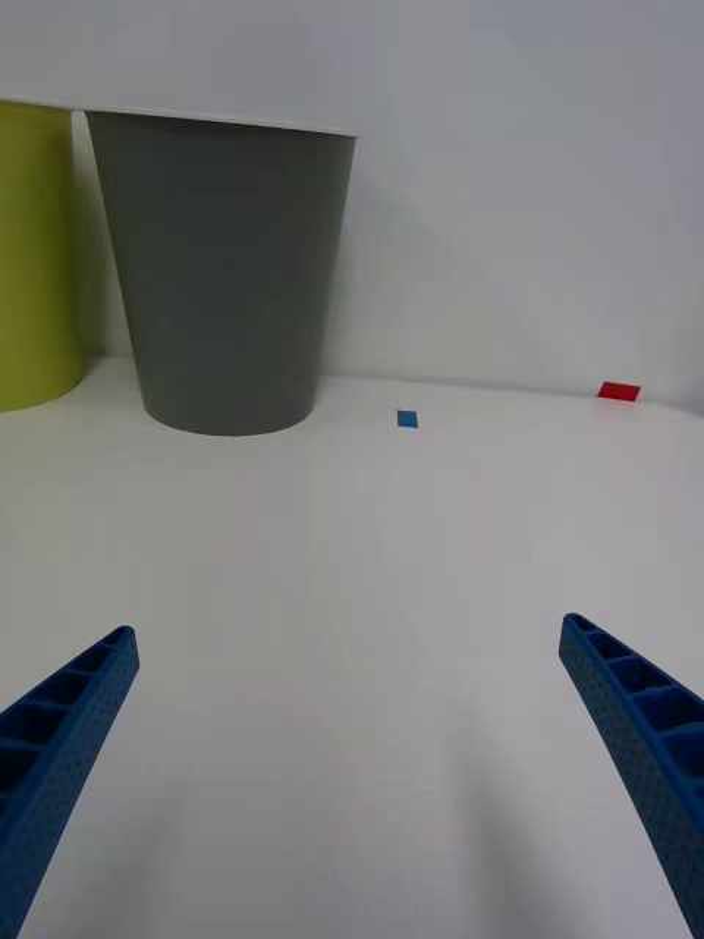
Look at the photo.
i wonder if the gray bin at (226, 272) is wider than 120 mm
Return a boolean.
true
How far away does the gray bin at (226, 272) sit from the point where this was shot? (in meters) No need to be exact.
Maybe 0.42 m.
